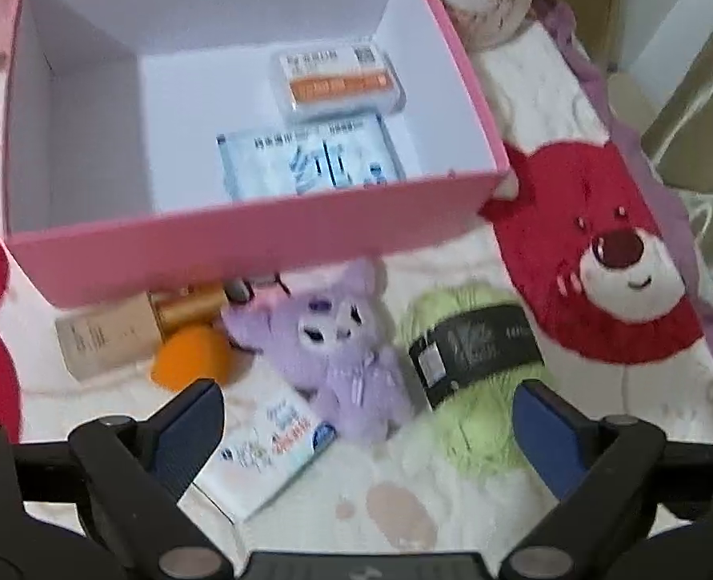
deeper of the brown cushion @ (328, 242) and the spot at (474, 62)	can't see any brown cushion
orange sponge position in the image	(193, 361)
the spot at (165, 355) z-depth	32.1 cm
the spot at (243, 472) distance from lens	30.7 cm
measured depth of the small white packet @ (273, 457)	31.4 cm
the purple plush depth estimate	32.6 cm
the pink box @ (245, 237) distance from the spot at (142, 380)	10.8 cm
